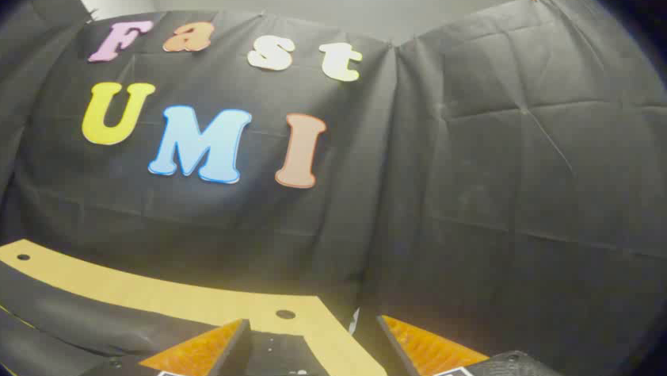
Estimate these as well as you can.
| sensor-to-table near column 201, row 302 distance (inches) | 21 |
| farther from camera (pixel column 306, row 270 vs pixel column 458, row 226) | pixel column 306, row 270 |
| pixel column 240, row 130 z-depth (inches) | 35 |
